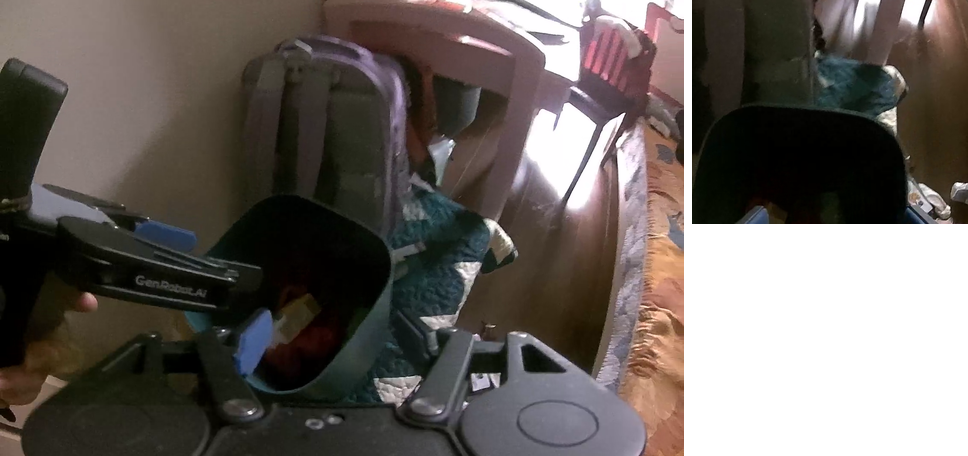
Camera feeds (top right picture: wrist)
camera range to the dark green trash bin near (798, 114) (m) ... 0.348
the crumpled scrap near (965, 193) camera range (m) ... 0.946
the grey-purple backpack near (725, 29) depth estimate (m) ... 0.388
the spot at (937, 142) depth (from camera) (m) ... 1.073
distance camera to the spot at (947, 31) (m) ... 1.392
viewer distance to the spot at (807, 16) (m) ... 0.430
